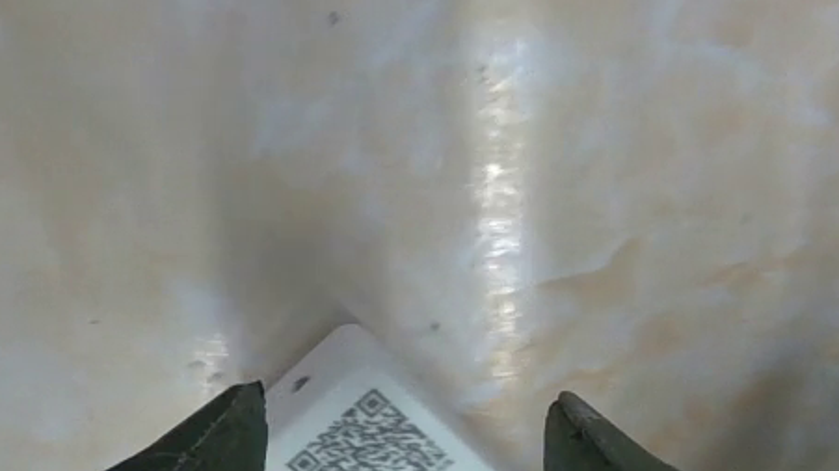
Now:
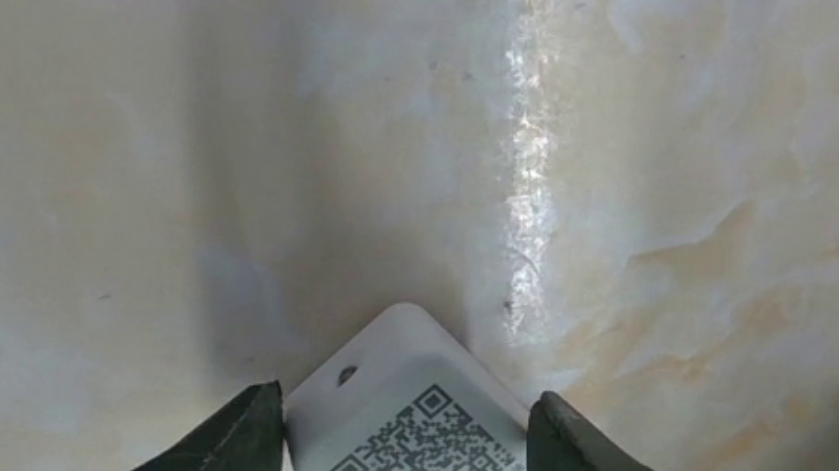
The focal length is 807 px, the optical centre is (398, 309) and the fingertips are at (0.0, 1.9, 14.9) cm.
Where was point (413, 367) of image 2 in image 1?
[357, 376]
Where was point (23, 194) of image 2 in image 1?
[28, 237]
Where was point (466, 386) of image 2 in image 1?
[401, 391]
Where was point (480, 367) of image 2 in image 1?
[415, 377]
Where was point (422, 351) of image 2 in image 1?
[365, 364]
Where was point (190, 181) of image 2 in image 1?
[165, 225]
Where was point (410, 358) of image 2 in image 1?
[354, 369]
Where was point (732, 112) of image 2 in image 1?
[616, 163]
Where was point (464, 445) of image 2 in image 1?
[400, 442]
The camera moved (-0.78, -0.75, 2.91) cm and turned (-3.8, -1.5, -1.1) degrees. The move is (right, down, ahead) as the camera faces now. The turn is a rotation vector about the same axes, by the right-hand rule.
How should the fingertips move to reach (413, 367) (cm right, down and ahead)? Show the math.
Match in image 1: (357, 376)
Lens distortion: small
Without the rotation = (357, 376) rotated by (3.8, 1.5, 1.1) degrees = (378, 322)
Parallax in y = 322 − 367 = -45 px
Pixels from centre = 322 − 309 = 13 px
Depth = (focal length × move down − pixels from centre × move ahead) / parallax = (807 × (-0.75) − 13 × 2.91) / (-45) = (-605.25 − 37.83) / (-45) = -643.08 / (-45) = 14.3 cm
Right of the camera = (x − centre x) × depth / focal length = (413 − 398) × 14.3 / 807 = 0.3 cm
Down from the camera = (y − centre y) × depth / focal length = (367 − 309) × 14.3 / 807 = 1.0 cm
Offset = (right, down, depth) − fingertips = (0.3, 1.0, 14.3) − (0.0, 1.9, 14.9) = (0.3, -0.9, -0.6) cm
If I closed now, would that point be between the fingertips? maybe
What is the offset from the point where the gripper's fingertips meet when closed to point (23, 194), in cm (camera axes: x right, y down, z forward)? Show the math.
Match in image 1: (28, 237)
Lens distortion: small
Without the rotation = (28, 237) rotated by (3.8, 1.5, 1.1) degrees = (52, 177)
Parallax in x = 52 − 23 = 29 px
Pixels from centre = 52 − 398 = -346 px
Depth = (focal length × move right − pixels from centre × move ahead) / parallax = (807 × (-0.78) − (-346) × 2.91) / 29 = (-629.46 − (-1006.86)) / 29 = 377.4 / 29 = 13.0 cm
Right of the camera = (x − centre x) × depth / focal length = (23 − 398) × 13.0 / 807 = -6.0 cm
Down from the camera = (y − centre y) × depth / focal length = (194 − 309) × 13.0 / 807 = -1.9 cm
Offset = (right, down, depth) − fingertips = (-6.0, -1.9, 13.0) − (0.0, 1.9, 14.9) = (-6.0, -3.8, -1.9) cm
If I closed now, would that point be between the fingertips? no
